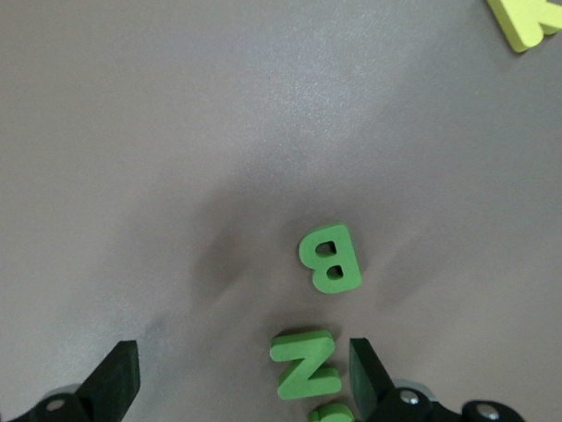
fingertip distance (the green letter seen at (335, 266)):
2.2 inches
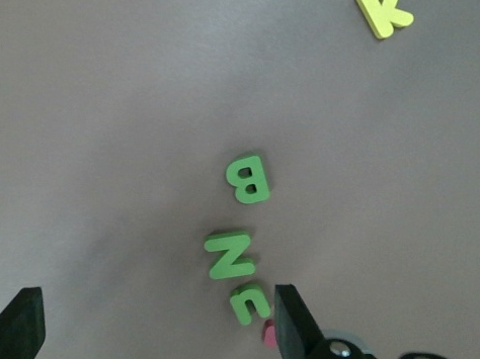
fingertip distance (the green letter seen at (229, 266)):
4.7 inches
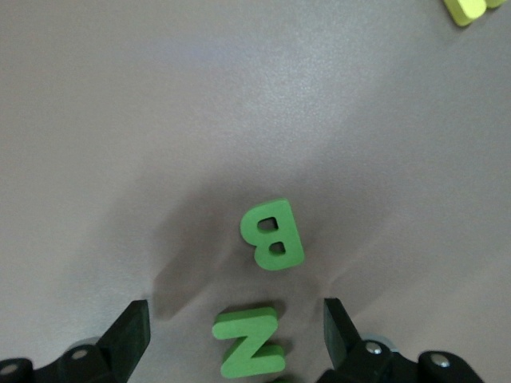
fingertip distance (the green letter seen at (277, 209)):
2.4 inches
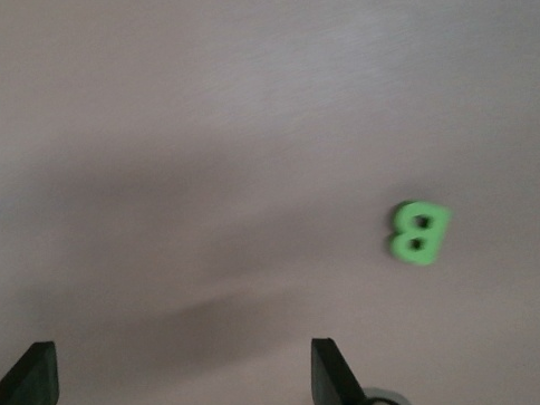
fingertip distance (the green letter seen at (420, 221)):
5.5 inches
